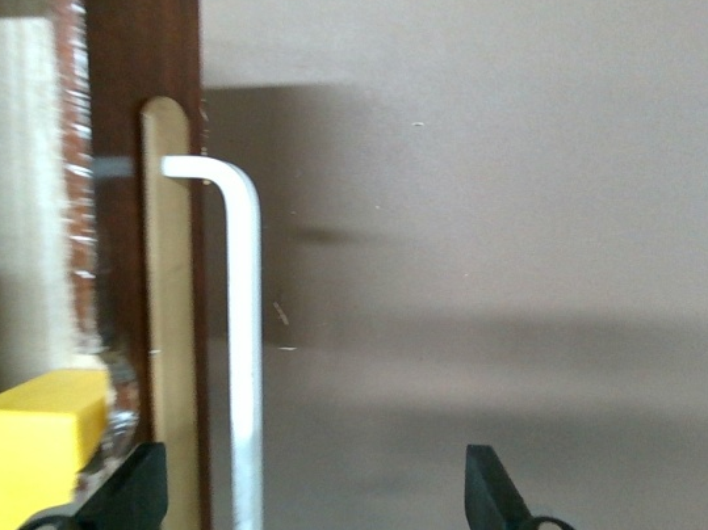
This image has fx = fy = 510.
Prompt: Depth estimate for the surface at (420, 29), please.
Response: around 29.9 cm

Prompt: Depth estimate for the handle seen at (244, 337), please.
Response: around 17.9 cm

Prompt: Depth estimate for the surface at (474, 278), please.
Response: around 31.4 cm

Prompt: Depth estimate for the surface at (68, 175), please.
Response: around 13.6 cm

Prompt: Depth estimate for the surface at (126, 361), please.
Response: around 15.2 cm

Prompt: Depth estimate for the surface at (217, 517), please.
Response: around 36.9 cm

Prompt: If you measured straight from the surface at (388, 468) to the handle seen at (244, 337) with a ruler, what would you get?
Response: around 20.6 cm

